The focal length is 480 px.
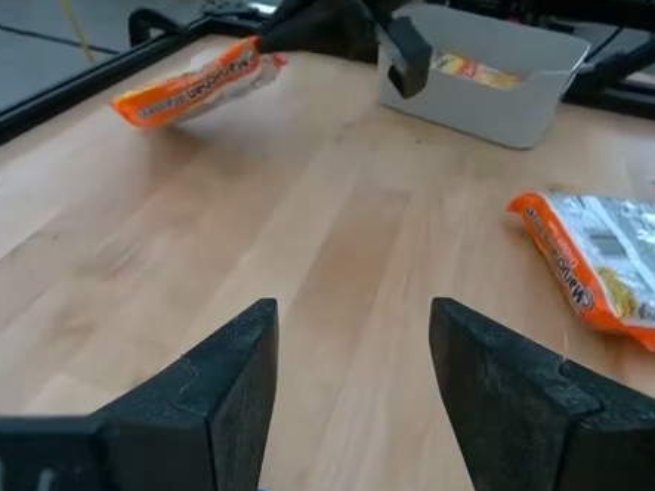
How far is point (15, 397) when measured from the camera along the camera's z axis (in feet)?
0.75

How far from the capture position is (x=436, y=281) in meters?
0.32

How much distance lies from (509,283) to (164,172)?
0.918 ft

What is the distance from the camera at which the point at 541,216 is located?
0.34m

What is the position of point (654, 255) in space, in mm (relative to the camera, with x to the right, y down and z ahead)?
(209, 6, 310)

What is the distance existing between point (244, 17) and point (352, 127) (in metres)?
0.32

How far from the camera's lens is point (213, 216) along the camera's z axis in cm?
35.3

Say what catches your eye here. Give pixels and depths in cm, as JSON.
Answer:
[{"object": "packet", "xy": [198, 83], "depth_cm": 38.2}]

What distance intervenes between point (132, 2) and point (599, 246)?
161.71 inches

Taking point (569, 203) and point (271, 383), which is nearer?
point (271, 383)

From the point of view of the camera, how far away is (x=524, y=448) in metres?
0.07

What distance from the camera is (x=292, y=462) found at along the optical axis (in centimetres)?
21.9

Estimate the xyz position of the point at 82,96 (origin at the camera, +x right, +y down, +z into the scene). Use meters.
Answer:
(-0.250, -0.151, 0.477)

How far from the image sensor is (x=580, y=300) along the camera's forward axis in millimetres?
290

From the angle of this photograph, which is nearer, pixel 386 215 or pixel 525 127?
pixel 386 215

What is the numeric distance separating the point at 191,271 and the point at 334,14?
0.21 metres

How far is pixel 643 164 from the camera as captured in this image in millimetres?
477

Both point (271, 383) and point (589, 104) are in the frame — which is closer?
point (271, 383)
